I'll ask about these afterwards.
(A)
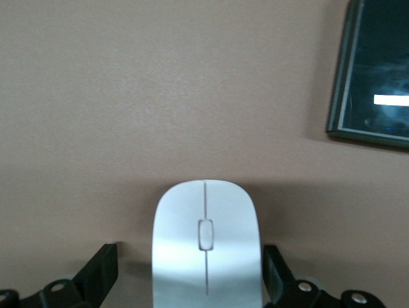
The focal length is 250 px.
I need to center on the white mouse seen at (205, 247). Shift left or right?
right

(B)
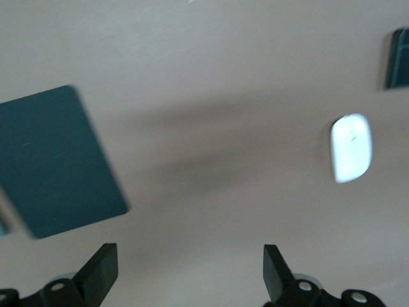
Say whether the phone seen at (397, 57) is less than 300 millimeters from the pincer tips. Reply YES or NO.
NO

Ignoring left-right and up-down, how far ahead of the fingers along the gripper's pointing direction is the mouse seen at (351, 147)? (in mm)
240 millimeters

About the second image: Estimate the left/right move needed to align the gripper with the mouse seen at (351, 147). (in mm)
right by 245 millimeters

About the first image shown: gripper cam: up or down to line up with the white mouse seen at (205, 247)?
up

